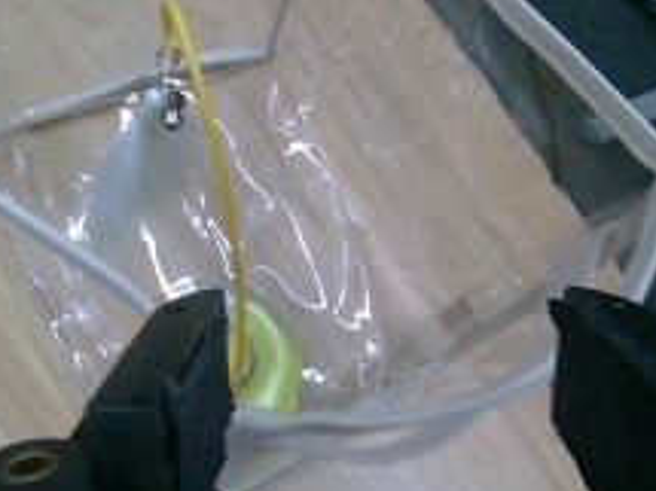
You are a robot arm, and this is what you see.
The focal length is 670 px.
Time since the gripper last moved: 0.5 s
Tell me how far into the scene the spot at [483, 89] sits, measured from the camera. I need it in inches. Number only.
19.9
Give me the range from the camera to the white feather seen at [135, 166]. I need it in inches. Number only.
15.4
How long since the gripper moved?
The gripper last moved 0.5 s ago.
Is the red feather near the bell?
The feather near the bell is white, not red.
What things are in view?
Clear plastic bag, feather, small bell, yellow cord, rounded green object, wooden surface, black gripper fingers
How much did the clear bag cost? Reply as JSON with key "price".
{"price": "can't tell from the photo"}
